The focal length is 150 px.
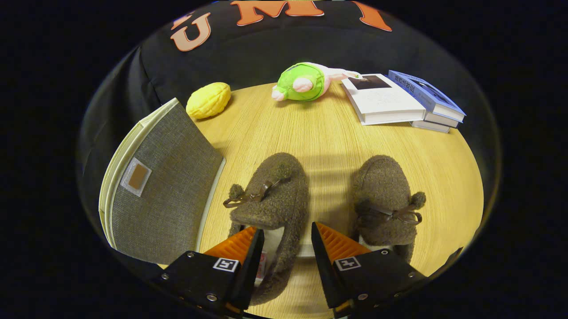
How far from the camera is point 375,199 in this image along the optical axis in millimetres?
120

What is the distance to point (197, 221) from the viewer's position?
7.60 inches

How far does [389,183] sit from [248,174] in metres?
0.22

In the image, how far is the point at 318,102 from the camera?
351mm

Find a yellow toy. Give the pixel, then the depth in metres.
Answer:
(208, 100), 0.359 metres

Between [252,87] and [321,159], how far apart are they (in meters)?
0.54

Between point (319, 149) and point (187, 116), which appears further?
point (319, 149)

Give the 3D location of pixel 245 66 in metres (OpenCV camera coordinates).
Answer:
(-0.190, -0.511, 0.486)

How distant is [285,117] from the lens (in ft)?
1.10

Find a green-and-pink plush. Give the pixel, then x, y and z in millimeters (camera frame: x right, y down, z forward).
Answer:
(306,82), at (39, -197, 255)

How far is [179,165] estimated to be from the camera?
0.17 m

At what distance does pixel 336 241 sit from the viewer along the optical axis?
0.10 meters

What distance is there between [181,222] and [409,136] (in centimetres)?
45.4

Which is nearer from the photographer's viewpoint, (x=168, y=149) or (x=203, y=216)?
(x=168, y=149)

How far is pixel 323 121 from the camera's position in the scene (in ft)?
0.98

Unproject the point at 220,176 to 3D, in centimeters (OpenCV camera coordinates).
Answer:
(-13.3, 2.6, 26.5)

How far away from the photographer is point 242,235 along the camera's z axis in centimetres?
11.3

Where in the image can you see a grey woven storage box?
(163, 191)

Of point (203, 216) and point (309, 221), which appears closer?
point (309, 221)

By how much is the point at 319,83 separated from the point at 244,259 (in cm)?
36.9
